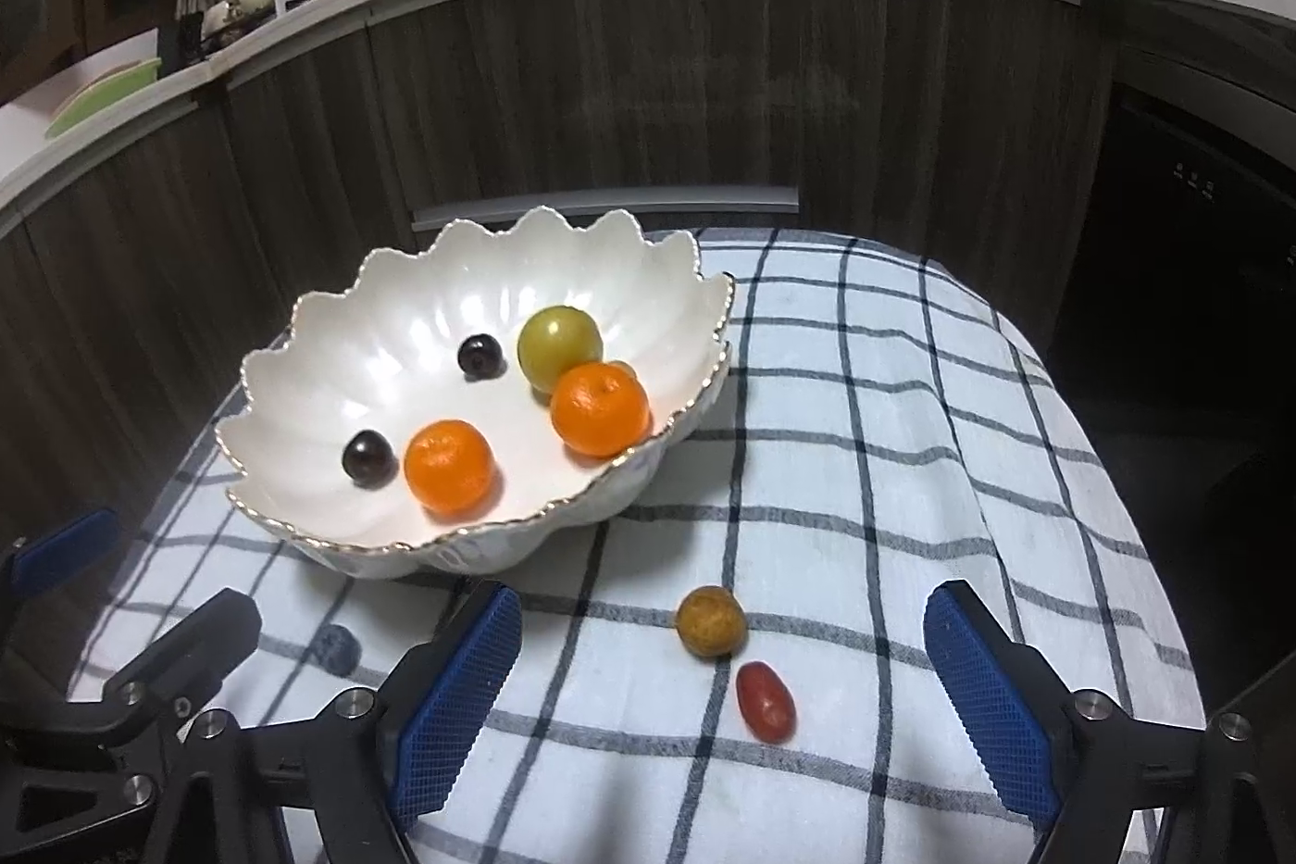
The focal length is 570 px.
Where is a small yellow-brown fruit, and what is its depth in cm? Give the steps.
Pixel: (709, 621)
Opposite edges: (681, 639), (742, 608)
Apparent span = sqrt((742 - 681)^2 + (639 - 608)^2) = 68 px
Physical span ≈ 2.5 cm
Distance from the camera = focal length * physical span / apparent span = 570 * 2.5 / 68 = 21.0 cm
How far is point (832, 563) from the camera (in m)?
0.231
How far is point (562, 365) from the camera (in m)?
0.287
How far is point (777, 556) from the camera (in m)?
0.237
